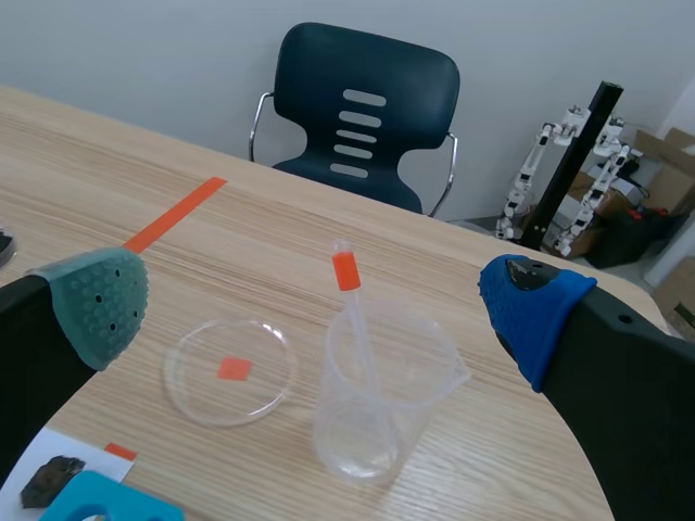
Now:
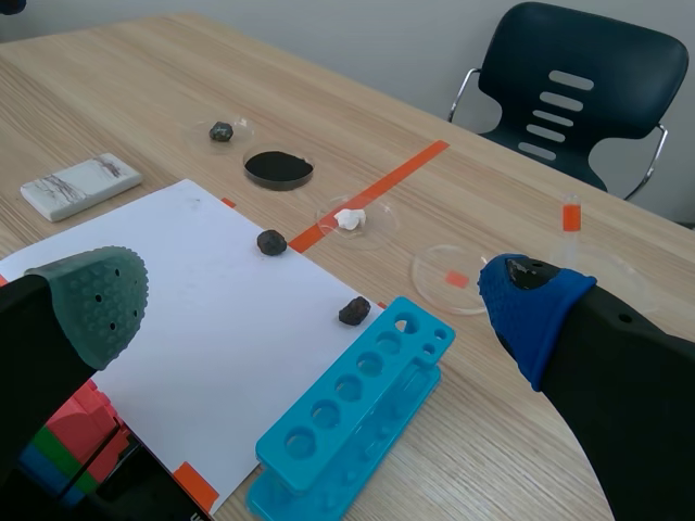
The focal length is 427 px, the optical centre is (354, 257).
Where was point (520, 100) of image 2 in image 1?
[321, 121]
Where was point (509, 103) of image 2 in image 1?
[312, 125]
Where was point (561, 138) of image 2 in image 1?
[369, 155]
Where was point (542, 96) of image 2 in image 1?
[341, 115]
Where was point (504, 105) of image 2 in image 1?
[307, 128]
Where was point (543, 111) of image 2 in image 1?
[346, 130]
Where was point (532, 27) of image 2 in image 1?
[315, 47]
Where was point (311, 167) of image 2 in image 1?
[9, 240]
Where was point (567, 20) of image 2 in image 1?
[347, 38]
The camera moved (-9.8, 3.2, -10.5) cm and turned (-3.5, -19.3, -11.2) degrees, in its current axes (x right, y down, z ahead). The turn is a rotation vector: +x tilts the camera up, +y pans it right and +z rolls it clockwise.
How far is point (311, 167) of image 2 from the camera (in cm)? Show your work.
In image 1: (9, 240)
Lens distortion: too large to triangulate
Estimated depth: about 54.3 cm
